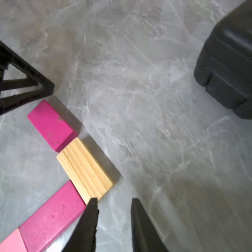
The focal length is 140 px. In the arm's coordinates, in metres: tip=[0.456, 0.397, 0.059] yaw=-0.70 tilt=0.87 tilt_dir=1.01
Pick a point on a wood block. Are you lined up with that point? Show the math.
Wood block: at (85, 169)
Where the gripper would land if lowered vertically: (122, 201)
Gap right in the picture ≈ -0.034 m
Gap up in the picture ≈ 0.026 m
Picture right, in the arm's axes = (cos(yaw), sin(yaw)) = (cos(-0.70), sin(-0.70)) = (0.765, -0.644)
Picture up, in the arm's axes = (-sin(yaw), cos(yaw)) = (0.644, 0.765)
Move = gap right * picture right + gap up * picture up = -0.034 * (0.765, -0.644) + 0.026 * (0.644, 0.765) = (-0.009, 0.042) m
Target = tip + move = (0.456, 0.397) + (-0.009, 0.042) = (0.447, 0.439) m
Length of the move = sqrt((-0.009)^2 + 0.042^2) = 0.043 m
Lined up (within 0.02 m)? 0.043 >= 0.02, so no
